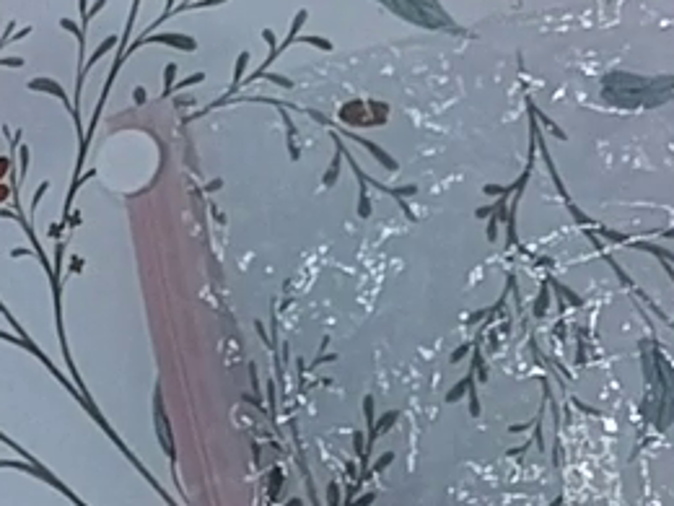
1. Between the zipper at (221, 450) and point (68, 429), how far is it? Answer in a sentence.
I get 0.036 metres.
2. between point (42, 76) and the zipper at (221, 450) which is further from camera
Answer in a sentence.
Point (42, 76) is further.
3. Point (454, 369) is how far from point (563, 149)? Tell me briefly.
Estimated: 0.057 metres.
4. depth from camera for point (641, 439)
Tell me briefly.
Approximately 0.180 metres.
